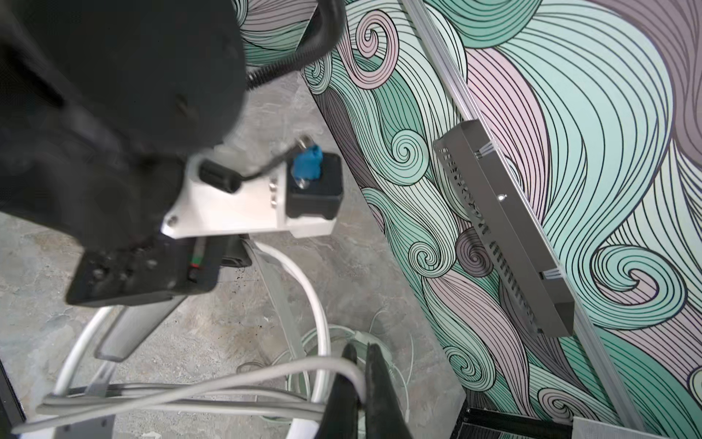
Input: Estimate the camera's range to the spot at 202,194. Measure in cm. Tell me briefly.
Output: 13 cm from the camera.
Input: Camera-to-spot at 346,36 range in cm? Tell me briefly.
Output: I'd say 71 cm.
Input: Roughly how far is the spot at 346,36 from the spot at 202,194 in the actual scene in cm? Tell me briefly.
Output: Straight line: 75 cm.
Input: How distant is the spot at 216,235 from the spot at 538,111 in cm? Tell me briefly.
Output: That's roughly 59 cm.
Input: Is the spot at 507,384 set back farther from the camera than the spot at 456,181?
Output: Yep
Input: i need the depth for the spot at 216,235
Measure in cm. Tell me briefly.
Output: It's about 15 cm away.
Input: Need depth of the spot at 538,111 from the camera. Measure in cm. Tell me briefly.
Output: 49 cm or so.
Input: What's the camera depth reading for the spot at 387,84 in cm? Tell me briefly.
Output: It's about 68 cm away.
